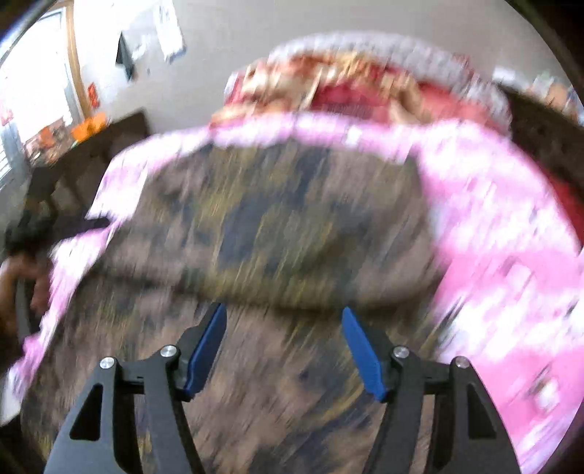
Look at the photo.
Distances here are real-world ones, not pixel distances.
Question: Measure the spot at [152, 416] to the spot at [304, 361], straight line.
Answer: 10.3 centimetres

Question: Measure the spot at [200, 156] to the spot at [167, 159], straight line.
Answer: 8.1 centimetres

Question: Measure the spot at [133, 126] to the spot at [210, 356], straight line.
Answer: 188.5 centimetres

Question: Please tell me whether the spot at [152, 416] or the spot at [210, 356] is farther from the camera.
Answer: The spot at [210, 356]

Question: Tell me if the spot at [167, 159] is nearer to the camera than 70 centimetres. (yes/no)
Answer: Yes

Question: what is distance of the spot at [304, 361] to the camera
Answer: 12.7 centimetres

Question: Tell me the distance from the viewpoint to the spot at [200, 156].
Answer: 30.5 centimetres

